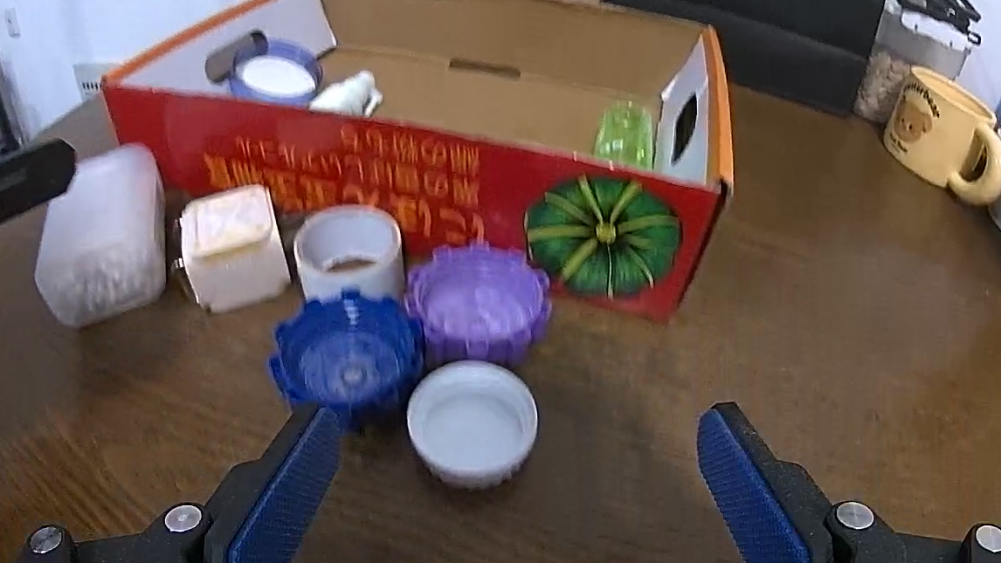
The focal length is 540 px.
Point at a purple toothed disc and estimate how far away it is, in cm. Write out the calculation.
Position in the image: (481, 304)
Edges: (406, 303), (549, 305)
Size in the image = sqrt((549 - 406)^2 + (305 - 303)^2) = 143 px
True size: about 5.2 cm
Depth = focal length * true size / size in the image = 540 * 5.2 / 143 = 19.6 cm
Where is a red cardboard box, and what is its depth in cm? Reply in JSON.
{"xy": [495, 87], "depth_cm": 38.0}
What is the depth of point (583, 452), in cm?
17.3
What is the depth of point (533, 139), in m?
0.325
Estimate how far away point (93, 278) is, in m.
0.176
